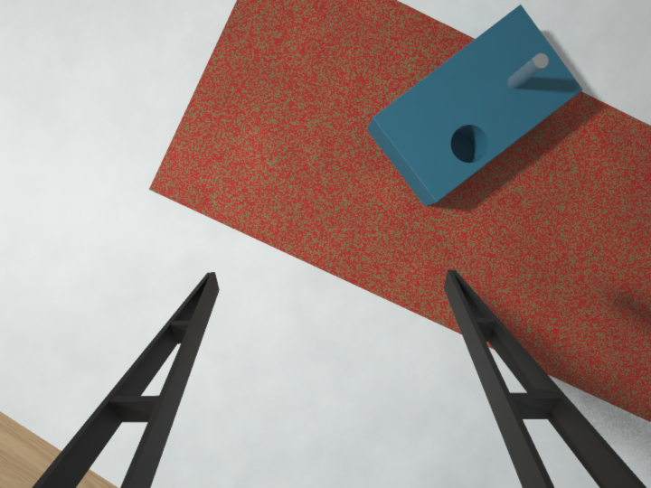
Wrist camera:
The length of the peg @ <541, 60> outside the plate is 3 cm.
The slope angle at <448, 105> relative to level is 0 degrees.
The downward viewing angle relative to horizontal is 88 degrees.
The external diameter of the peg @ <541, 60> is 1 cm.
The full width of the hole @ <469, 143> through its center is 3 cm.
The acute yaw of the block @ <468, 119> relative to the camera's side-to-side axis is 38 degrees.
